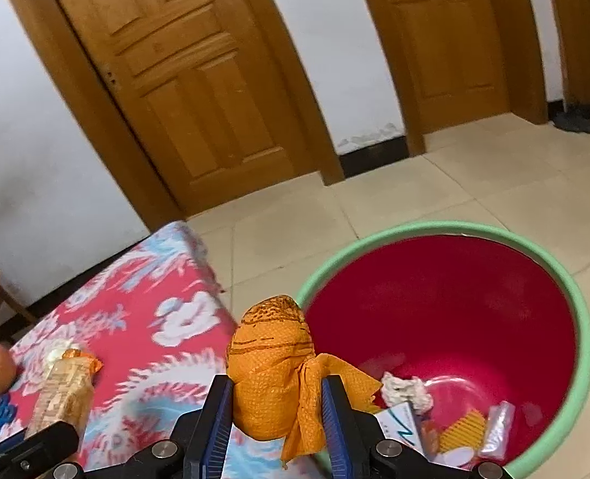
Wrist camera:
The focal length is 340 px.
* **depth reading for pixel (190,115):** 157.9 cm
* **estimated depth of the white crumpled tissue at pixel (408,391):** 38.9 cm
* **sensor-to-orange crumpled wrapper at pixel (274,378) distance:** 10.9 cm
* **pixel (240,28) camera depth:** 134.1 cm
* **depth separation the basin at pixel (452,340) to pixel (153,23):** 90.4 cm
